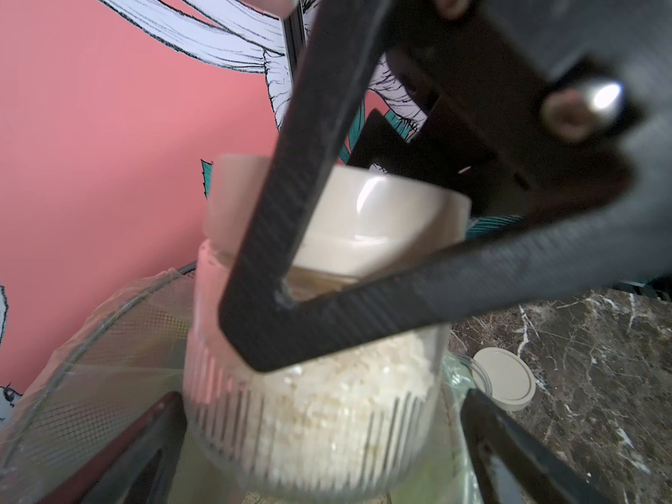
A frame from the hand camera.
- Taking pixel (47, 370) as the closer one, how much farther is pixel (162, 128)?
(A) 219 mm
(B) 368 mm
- (A) 219 mm
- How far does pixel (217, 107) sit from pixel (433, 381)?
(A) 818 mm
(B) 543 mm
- (B) 543 mm
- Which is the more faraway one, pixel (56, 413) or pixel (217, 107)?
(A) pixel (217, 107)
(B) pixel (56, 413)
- (A) pixel (217, 107)
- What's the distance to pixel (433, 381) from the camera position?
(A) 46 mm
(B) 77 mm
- (B) 77 mm
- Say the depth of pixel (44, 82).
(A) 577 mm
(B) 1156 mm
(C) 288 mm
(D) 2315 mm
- (C) 288 mm
